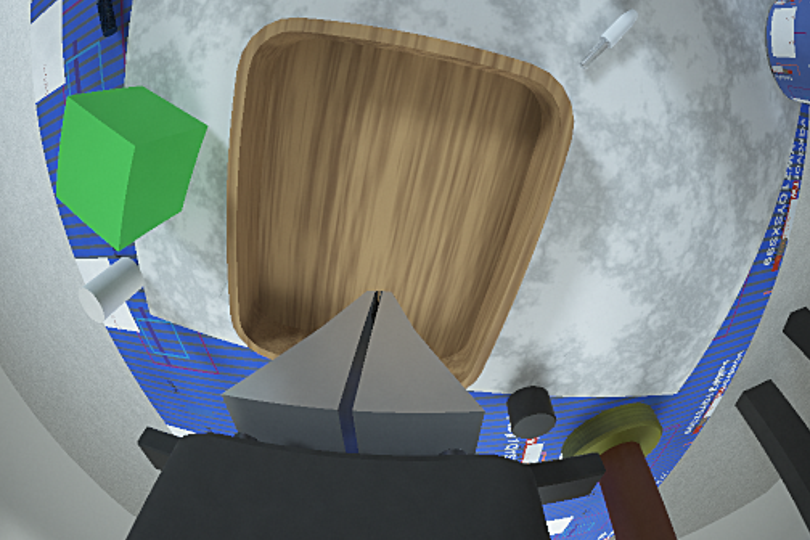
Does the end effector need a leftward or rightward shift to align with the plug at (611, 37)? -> right
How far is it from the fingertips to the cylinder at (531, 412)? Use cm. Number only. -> 13.9
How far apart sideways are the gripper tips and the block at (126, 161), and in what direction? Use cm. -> left: 10.3
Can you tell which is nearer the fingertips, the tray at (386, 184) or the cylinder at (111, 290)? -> tray
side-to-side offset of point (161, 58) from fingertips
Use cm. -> left: 12.3
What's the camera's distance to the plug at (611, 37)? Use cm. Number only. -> 12.4
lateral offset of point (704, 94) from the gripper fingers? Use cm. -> right: 16.6
